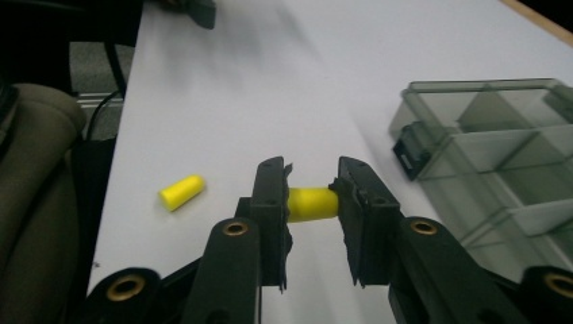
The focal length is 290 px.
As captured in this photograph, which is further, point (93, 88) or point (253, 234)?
point (93, 88)

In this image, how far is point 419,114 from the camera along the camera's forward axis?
178 mm

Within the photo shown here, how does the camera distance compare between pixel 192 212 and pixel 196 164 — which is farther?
pixel 196 164

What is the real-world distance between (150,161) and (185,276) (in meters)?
0.134

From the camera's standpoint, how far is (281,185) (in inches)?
3.31

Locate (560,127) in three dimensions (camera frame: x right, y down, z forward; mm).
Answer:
(170, -21, 181)

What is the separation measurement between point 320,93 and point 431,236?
0.643ft

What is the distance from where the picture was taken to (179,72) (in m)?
0.241

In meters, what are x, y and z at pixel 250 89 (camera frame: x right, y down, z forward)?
(-0.028, -0.059, 0.238)

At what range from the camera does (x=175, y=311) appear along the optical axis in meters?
0.061

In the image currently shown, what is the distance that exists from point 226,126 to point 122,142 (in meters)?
0.067

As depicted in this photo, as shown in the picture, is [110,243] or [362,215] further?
[110,243]

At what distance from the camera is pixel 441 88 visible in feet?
0.652

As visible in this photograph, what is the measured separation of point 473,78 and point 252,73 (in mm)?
220

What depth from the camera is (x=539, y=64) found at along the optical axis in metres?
0.327

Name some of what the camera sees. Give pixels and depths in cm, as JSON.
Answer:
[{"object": "smoky translucent plastic organizer box", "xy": [500, 142], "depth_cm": 17.7}, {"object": "squishy yellow foam earplug", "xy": [311, 204], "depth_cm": 9.5}]

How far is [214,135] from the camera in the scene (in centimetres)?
20.1

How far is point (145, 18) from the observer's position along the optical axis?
0.289m
